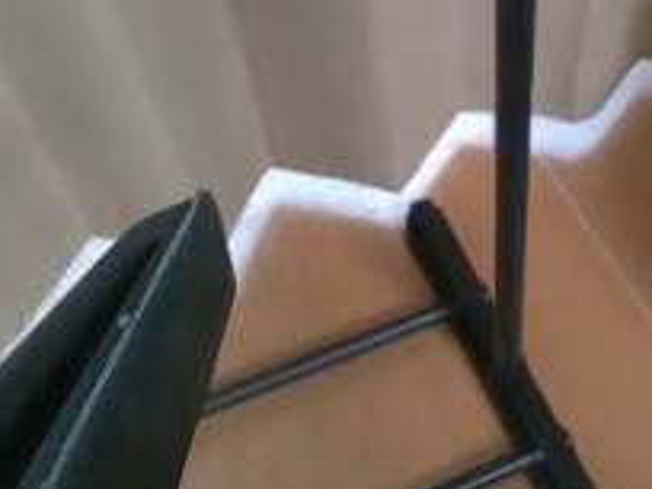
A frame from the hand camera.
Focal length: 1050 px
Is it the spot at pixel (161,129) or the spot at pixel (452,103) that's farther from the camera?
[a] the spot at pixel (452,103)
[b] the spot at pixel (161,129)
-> [a]
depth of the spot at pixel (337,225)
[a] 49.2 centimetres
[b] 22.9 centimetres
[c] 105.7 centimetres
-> [c]
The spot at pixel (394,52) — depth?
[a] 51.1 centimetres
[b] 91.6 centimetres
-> [b]
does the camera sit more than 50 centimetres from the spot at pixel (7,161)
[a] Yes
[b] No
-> [a]
